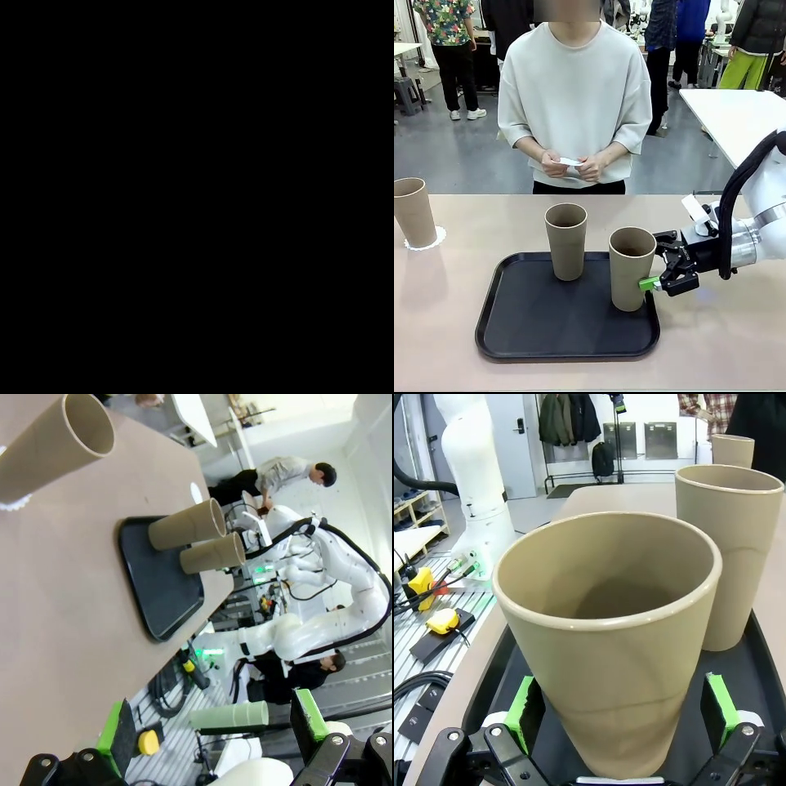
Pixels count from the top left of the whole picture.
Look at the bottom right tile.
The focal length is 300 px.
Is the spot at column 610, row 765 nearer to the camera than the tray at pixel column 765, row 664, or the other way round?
the spot at column 610, row 765

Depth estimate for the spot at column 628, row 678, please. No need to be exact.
0.09 metres

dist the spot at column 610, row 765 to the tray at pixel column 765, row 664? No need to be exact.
0.17 metres

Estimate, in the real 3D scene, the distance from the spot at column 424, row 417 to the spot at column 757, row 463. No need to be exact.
4.58 metres

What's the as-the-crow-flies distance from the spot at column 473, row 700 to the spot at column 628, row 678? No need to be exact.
0.19 metres

